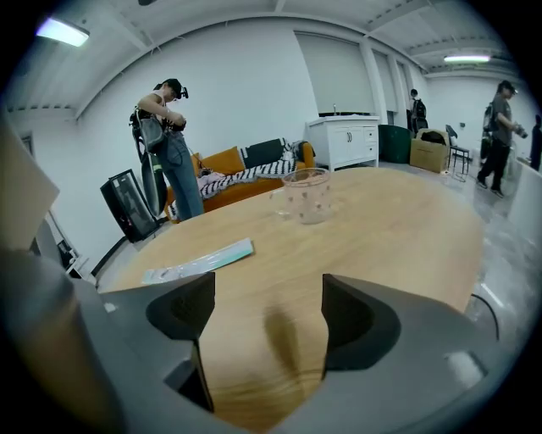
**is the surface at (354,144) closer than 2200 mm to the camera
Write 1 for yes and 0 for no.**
1

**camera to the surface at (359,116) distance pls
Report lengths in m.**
1.230

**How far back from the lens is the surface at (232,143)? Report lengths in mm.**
1598

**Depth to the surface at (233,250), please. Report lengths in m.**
0.225

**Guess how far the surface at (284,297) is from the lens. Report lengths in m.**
0.135

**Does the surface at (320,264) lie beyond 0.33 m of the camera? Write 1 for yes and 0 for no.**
0

